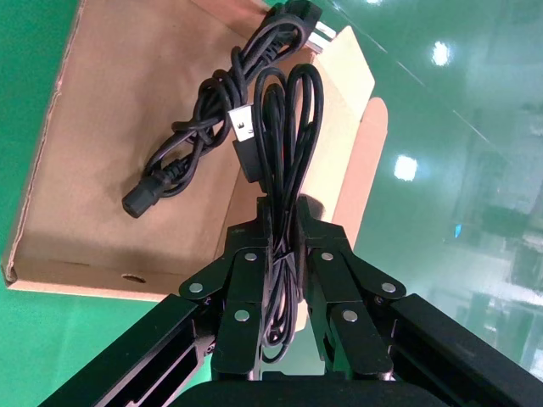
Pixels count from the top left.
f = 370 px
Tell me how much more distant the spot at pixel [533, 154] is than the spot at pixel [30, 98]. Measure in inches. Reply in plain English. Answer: The offset in depth of the spot at pixel [533, 154] relative to the spot at pixel [30, 98] is 28 in.
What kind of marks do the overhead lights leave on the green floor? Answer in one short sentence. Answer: They leave bright white reflections on the shiny floor.
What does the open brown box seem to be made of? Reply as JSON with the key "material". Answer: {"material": "cardboard"}
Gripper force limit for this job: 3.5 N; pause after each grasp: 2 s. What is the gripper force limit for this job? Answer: It is 3.5 N.
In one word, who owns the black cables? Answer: Unknown
